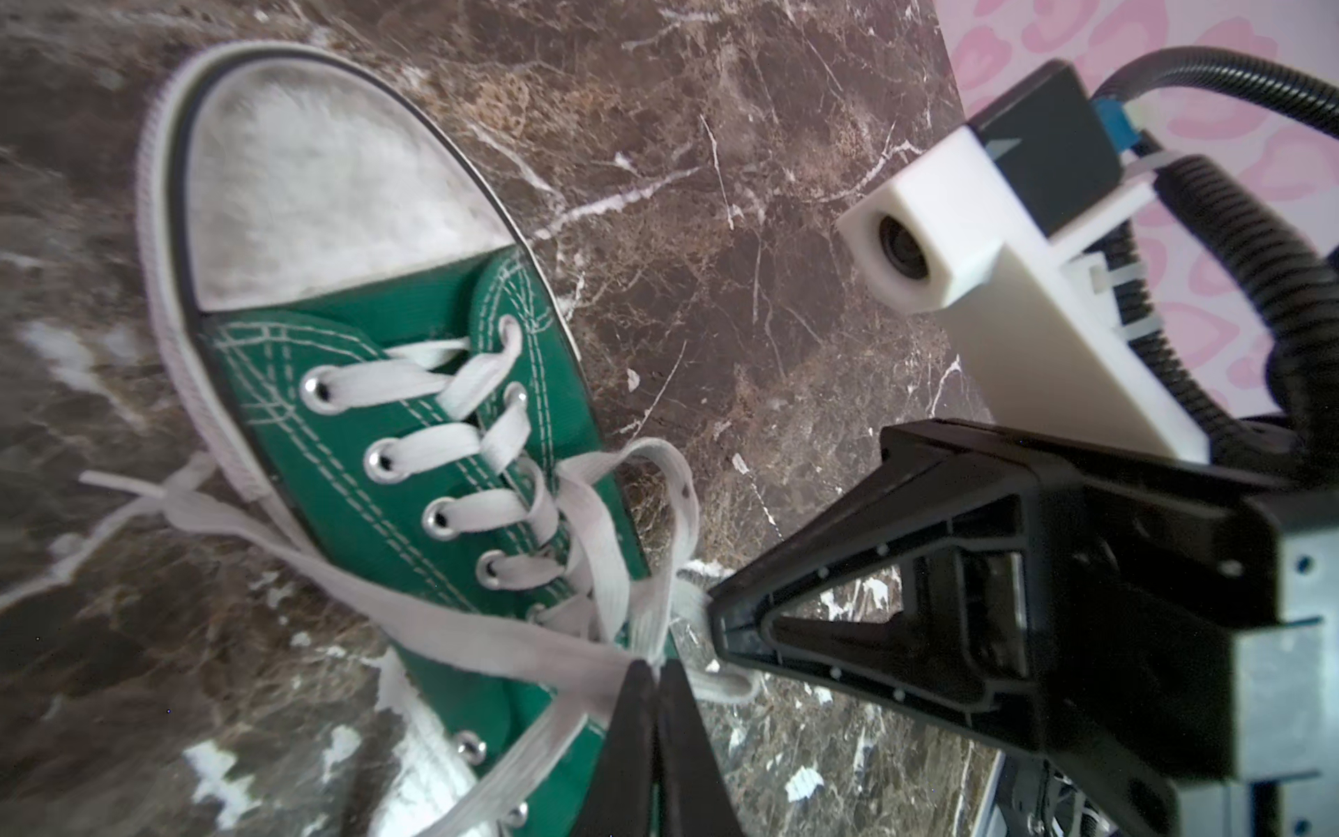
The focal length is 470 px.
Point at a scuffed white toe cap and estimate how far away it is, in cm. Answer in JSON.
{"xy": [332, 199], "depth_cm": 10.1}
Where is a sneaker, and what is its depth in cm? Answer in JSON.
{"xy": [369, 356], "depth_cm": 10.1}
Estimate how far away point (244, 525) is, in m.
0.116
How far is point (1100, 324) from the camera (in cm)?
10.3
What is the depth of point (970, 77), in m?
0.512
